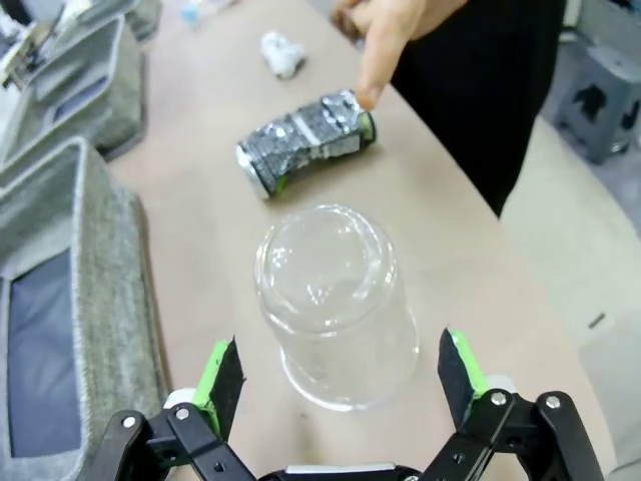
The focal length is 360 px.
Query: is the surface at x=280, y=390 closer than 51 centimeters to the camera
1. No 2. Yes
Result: 2
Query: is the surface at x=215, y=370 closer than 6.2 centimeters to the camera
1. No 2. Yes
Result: 1
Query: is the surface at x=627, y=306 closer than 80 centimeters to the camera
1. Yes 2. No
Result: 2
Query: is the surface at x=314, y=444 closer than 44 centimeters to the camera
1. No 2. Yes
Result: 2
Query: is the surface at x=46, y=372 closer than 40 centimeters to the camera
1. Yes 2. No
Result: 1
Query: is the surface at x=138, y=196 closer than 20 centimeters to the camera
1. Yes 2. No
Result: 2
